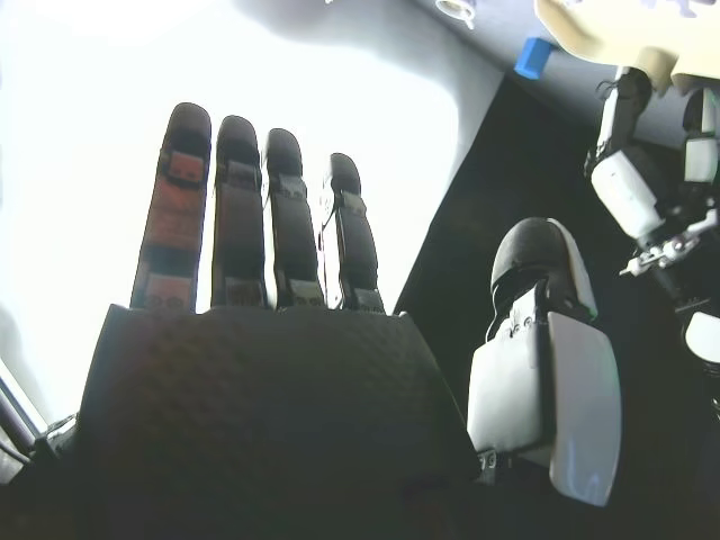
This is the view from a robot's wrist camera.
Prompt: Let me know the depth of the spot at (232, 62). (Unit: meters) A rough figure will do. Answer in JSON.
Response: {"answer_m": 0.37}

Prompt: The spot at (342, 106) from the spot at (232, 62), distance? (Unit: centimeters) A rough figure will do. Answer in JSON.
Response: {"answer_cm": 14}

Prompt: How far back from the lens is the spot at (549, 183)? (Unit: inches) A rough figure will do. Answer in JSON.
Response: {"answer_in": 26}

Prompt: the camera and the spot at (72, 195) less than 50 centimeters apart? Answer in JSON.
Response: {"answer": true}

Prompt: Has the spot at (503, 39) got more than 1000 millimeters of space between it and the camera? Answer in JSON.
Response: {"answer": false}

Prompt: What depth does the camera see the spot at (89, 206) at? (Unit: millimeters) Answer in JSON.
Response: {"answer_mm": 358}

